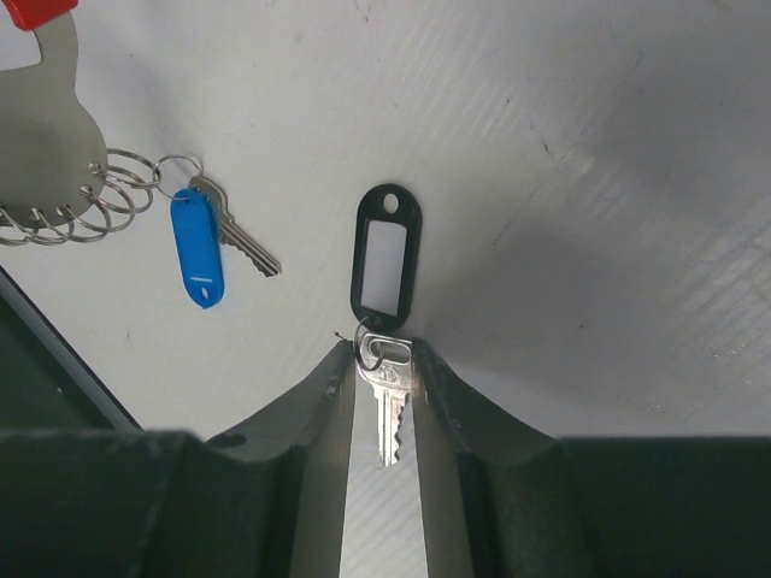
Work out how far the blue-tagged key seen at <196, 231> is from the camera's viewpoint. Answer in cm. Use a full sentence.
Measured from the camera, the blue-tagged key seen at <196, 231> is 18.6 cm away.

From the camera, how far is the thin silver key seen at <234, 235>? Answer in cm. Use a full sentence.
The depth of the thin silver key seen at <234, 235> is 18.1 cm.

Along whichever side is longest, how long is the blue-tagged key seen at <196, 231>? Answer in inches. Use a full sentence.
At full length, the blue-tagged key seen at <196, 231> measures close to 1.9 in.

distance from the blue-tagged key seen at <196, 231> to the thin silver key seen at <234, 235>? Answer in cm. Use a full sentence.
distance from the blue-tagged key seen at <196, 231> to the thin silver key seen at <234, 235> is roughly 1.7 cm

